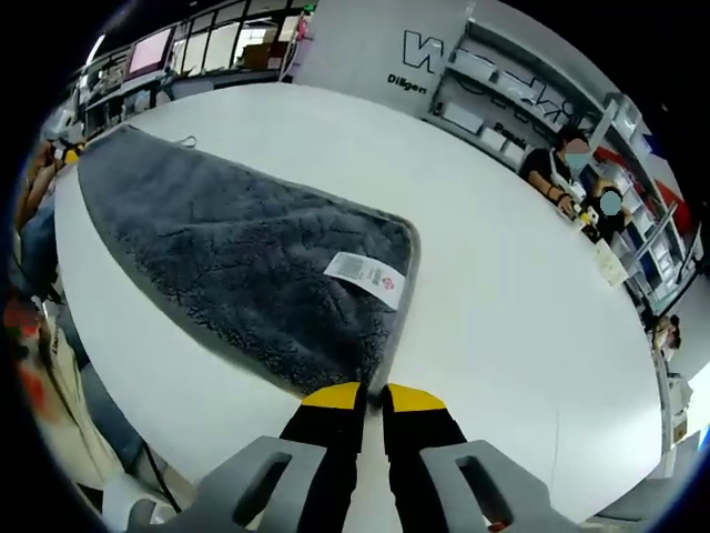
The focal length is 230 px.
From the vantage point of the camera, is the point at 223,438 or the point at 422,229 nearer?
the point at 223,438

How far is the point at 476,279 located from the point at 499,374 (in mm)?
100

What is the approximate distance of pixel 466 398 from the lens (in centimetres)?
13.5

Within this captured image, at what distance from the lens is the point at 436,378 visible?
0.460 ft

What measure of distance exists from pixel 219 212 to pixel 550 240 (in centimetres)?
59.9

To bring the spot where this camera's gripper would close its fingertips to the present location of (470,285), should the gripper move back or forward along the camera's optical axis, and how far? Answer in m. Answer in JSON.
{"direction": "forward", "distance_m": 0.083}

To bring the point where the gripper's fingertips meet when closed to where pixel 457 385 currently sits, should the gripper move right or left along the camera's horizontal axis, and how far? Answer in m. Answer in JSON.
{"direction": "right", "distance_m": 0.049}

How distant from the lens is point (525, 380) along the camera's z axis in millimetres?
157

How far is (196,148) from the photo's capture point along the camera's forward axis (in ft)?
0.774

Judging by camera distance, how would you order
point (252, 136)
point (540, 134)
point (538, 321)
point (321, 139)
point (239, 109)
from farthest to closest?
point (540, 134)
point (239, 109)
point (321, 139)
point (252, 136)
point (538, 321)

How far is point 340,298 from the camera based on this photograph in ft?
0.437

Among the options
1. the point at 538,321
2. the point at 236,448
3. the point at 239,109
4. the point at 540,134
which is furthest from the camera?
the point at 540,134

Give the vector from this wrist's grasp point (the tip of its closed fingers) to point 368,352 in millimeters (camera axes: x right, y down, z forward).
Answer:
(-11, -16, -7)

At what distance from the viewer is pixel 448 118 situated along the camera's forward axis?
1.821 metres

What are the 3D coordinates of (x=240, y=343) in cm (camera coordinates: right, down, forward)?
(-6.8, 3.5, 10.8)

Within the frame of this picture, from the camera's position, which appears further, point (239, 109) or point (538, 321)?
point (239, 109)

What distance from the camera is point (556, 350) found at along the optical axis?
7.63 inches

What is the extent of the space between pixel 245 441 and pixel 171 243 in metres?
0.138

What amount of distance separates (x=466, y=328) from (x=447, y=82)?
8.951 feet

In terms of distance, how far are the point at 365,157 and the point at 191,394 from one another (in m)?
0.363

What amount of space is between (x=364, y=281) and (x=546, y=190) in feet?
3.799

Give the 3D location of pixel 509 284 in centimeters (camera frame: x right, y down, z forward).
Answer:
(16.2, 0.8, 23.5)

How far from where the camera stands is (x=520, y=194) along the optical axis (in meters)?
0.576

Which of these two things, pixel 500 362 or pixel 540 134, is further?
pixel 540 134

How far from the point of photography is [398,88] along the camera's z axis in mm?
1966

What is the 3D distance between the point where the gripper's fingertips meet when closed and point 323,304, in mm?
54

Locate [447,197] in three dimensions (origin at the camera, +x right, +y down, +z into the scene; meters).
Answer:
(0.119, -0.122, 0.327)
